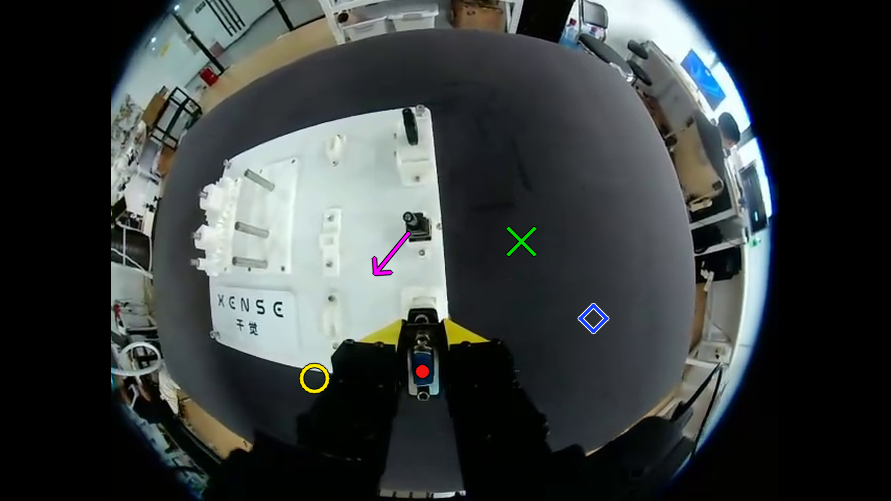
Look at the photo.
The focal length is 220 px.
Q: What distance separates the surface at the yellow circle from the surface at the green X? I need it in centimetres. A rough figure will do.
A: 23 cm
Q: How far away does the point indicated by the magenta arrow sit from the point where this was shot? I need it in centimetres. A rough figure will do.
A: 17 cm
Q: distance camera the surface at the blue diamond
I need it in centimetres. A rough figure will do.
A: 17 cm
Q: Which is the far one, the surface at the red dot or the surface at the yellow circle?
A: the surface at the yellow circle
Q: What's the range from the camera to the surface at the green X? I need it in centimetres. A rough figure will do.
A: 18 cm
